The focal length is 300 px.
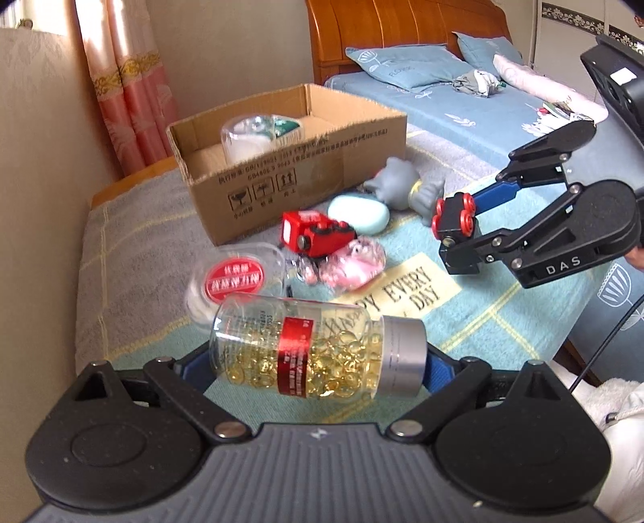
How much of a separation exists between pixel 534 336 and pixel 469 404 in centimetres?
17.5

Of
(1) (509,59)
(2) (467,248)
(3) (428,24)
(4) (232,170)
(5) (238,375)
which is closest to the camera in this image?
(5) (238,375)

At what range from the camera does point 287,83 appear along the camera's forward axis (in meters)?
1.298

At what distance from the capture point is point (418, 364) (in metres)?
0.109

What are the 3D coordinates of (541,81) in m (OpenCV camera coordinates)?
(1.186, -1.005, 1.015)

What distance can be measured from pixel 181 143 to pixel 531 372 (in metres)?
0.486

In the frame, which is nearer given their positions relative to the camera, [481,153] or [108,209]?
[108,209]

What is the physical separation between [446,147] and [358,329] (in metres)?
0.392

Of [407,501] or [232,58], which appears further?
[232,58]

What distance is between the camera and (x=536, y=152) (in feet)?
0.557

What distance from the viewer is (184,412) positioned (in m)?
0.065

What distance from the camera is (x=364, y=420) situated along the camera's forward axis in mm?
168

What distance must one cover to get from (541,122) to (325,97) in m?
0.817

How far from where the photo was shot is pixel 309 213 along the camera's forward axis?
10.26 inches

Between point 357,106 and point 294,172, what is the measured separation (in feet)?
0.587

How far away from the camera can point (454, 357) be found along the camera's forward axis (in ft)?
0.620

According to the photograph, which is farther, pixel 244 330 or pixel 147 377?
pixel 244 330

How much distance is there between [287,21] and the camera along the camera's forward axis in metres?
1.058

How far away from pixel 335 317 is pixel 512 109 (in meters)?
1.252

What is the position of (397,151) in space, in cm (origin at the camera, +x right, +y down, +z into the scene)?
(9.3, -14.1, 32.7)

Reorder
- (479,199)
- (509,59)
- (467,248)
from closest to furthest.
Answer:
(467,248)
(479,199)
(509,59)

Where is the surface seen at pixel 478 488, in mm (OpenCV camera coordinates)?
(29, 39, 37)

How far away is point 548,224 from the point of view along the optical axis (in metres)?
0.132
